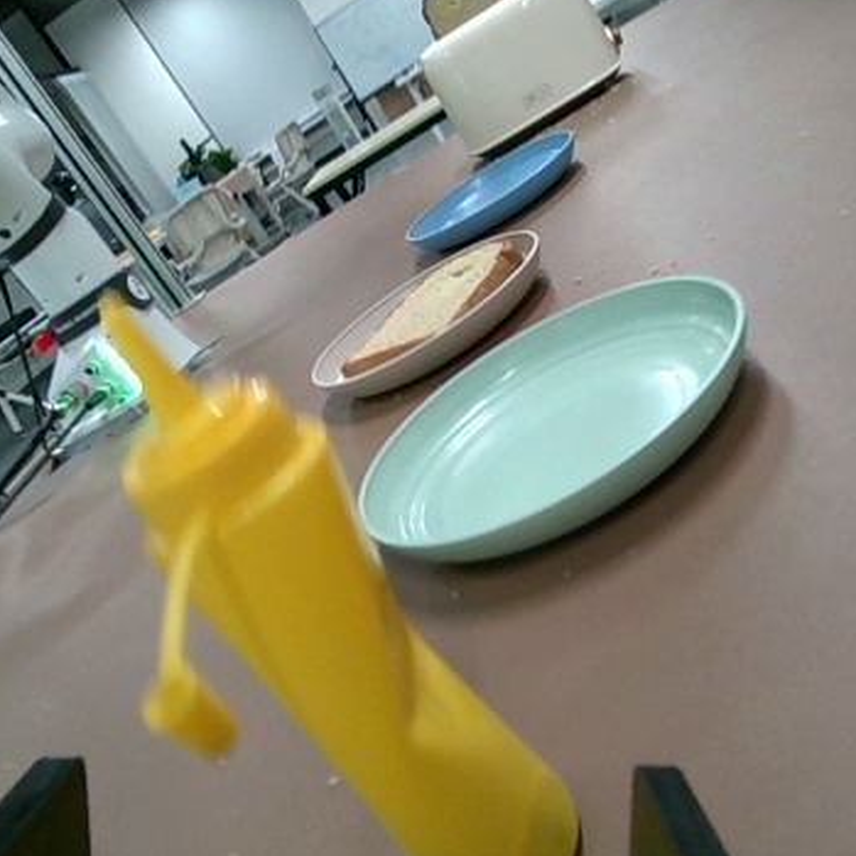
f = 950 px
Question: If I want the jaws centered on the plate seen at (580, 410) vertically in the wrist view, how far up or down do I go? Reply in plain English.
Answer: Move 3.9cm up.

Question: Hey, is the hand aimed at the yellow squeeze bottle to within about 4cm? (yes/no)
Answer: no

Question: I'd like the distance from the camera to the yellow squeeze bottle. Reply in plain English.
Answer: It's roughly 19.2cm from the lens.

Question: Find the left/right offset of the plate seen at (580, 410) relative to the tips of the gripper. Reply in plain English.
Answer: 8.6cm to the right, more or less.

Question: How far forward, along the gripper's axis, is the plate seen at (580, 410) from the tips of the jaws? Reply in plain English.
Answer: 30.5cm.

